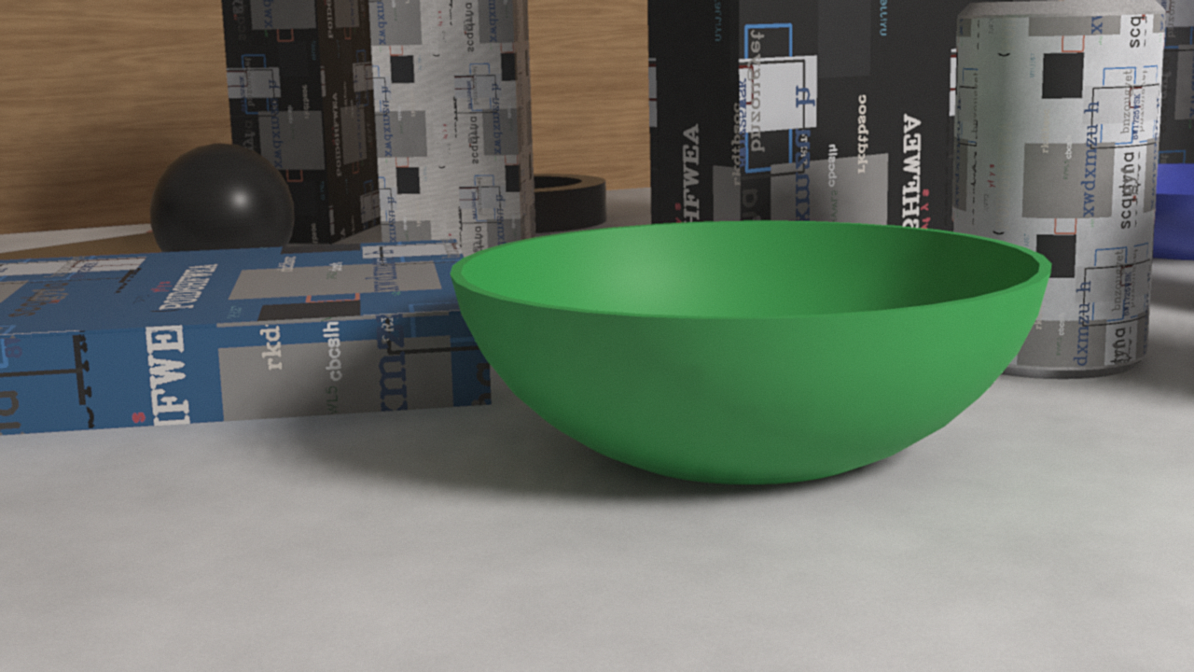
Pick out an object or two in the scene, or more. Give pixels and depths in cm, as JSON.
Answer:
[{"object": "can", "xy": [1065, 166], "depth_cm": 47.3}, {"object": "bowl", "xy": [751, 368], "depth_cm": 33.9}]

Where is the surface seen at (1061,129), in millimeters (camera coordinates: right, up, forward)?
(147, 65, 471)

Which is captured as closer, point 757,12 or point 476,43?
point 757,12

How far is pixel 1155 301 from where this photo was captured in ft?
2.018

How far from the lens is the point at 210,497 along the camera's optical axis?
1.280 feet

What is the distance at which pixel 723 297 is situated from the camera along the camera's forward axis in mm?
486

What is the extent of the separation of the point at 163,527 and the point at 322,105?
1.588 feet

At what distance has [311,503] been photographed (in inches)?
15.10

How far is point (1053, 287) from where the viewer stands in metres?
0.482

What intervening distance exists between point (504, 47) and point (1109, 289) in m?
0.333

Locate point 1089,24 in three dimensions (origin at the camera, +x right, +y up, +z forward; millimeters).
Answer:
(153, 97, 463)

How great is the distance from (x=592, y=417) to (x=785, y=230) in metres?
0.146

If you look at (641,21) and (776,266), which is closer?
(776,266)

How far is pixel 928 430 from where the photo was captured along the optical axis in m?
0.378

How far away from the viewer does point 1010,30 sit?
472 mm

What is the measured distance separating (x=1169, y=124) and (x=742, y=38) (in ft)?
1.243

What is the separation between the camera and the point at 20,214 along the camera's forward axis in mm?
1109

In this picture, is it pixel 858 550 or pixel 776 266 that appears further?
pixel 776 266
